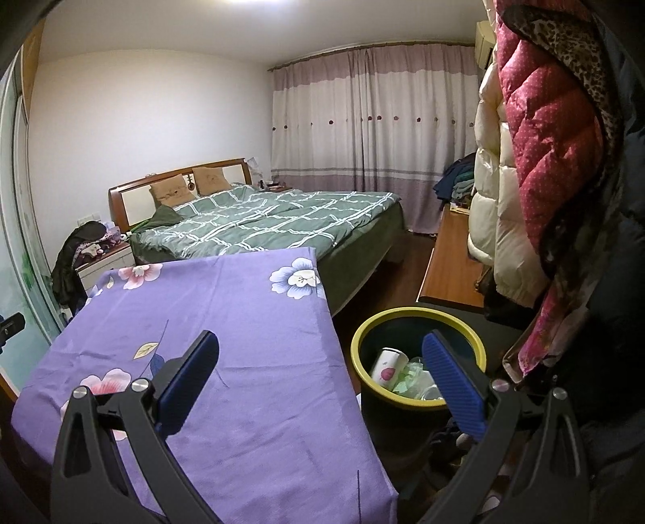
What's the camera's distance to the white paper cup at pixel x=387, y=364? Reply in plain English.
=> Measured from the camera, the white paper cup at pixel x=387, y=364 is 0.39 m away.
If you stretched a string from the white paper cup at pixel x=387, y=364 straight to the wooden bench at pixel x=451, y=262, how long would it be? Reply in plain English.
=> A straight line from the white paper cup at pixel x=387, y=364 to the wooden bench at pixel x=451, y=262 would be 0.67 m long.
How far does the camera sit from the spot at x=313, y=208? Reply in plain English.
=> The camera depth at the spot at x=313, y=208 is 1.78 m.
